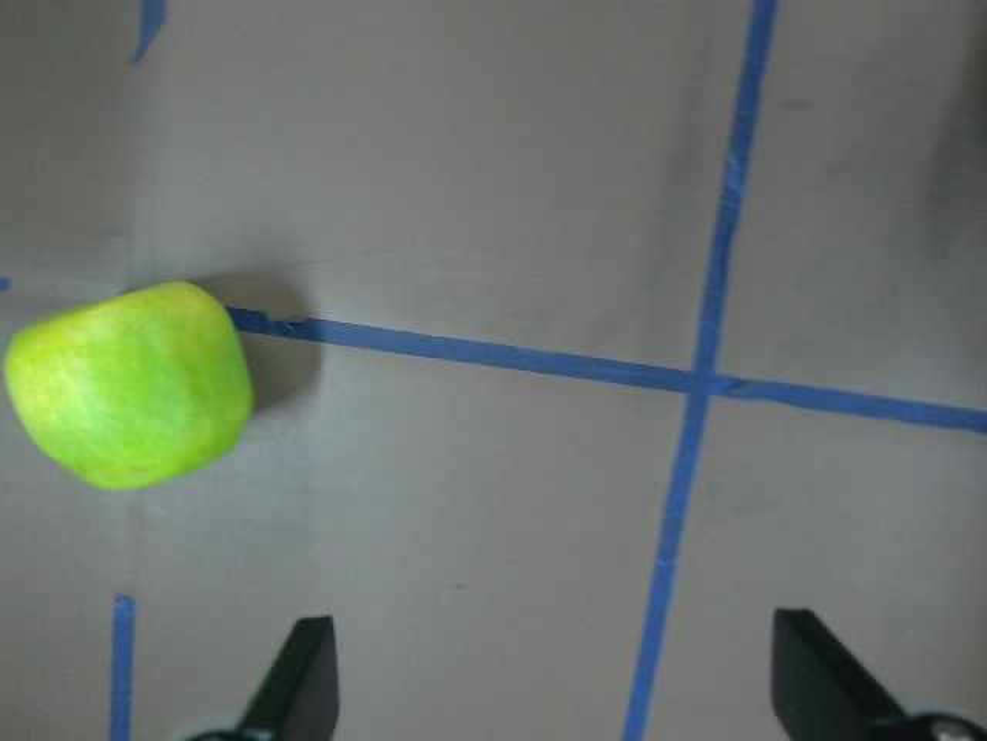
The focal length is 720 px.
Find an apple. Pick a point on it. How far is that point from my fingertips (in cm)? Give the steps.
Where the fingertips would meet: pixel (549, 629), depth: about 16.0 cm
Apple: pixel (128, 386), depth: about 25.4 cm
Ahead = object depth - fingertip depth = 25.4 - 16.0 = 9.4 cm
Right of the fingertips: about -14.2 cm
Down from the fingertips: about -5.2 cm
Straight-line distance = sqrt(ahead^2 + right^2 + down^2) = sqrt(9.4^2 + (-14.2)^2 + (-5.2)^2) = 17.8 cm
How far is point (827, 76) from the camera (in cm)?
29.2
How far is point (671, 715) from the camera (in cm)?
34.7
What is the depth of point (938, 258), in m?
0.31
